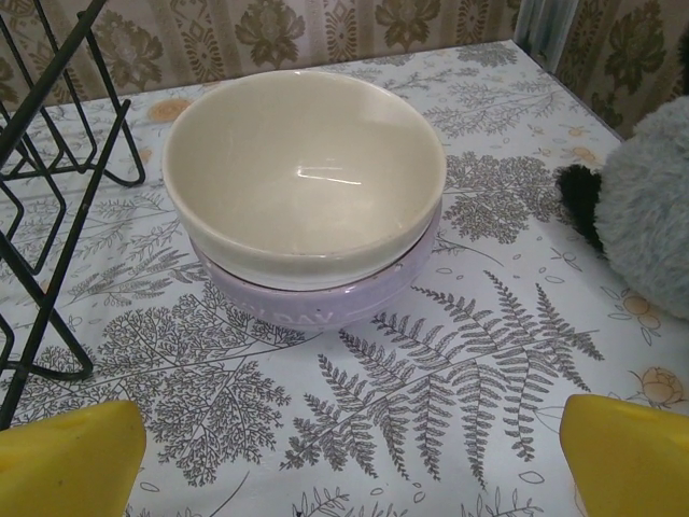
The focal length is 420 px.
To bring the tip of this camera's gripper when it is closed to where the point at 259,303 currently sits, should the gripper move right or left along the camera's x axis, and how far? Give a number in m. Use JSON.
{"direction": "left", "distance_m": 0.035}

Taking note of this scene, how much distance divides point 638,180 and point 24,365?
261 millimetres

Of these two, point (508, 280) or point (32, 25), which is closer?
point (508, 280)

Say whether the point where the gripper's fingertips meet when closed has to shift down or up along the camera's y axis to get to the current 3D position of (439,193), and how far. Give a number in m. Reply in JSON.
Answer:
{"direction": "up", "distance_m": 0.060}

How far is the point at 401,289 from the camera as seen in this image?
174 millimetres

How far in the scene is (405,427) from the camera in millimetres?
185

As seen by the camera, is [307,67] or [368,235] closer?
[368,235]

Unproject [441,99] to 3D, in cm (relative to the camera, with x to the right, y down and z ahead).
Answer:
(8.1, -13.6, 35.9)

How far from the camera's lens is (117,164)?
1.067 feet

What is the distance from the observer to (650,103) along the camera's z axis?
0.348 m

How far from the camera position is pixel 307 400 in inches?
7.69

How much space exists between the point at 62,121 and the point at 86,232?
0.536ft

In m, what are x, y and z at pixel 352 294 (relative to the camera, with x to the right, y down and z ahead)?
(0.002, 0.014, 0.159)

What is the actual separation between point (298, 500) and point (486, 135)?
0.277 metres

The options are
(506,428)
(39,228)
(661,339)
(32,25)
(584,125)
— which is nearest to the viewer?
(506,428)

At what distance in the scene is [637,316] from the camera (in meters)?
0.213

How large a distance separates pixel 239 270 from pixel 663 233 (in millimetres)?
181

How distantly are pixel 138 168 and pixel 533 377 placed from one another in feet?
0.916

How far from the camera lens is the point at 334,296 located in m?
0.157

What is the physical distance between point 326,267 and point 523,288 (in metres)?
0.134

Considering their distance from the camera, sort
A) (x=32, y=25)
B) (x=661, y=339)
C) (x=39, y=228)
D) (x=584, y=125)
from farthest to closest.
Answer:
(x=32, y=25)
(x=584, y=125)
(x=39, y=228)
(x=661, y=339)

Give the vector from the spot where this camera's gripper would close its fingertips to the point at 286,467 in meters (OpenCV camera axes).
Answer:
(-0.027, 0.053, 0.084)

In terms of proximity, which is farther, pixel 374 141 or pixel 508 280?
pixel 508 280

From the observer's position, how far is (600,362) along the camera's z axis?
0.199m

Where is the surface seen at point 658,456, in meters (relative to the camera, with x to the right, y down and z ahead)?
(0.050, 0.032, 0.067)

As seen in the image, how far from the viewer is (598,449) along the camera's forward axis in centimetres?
8.2

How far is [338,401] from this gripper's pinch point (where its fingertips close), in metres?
0.106
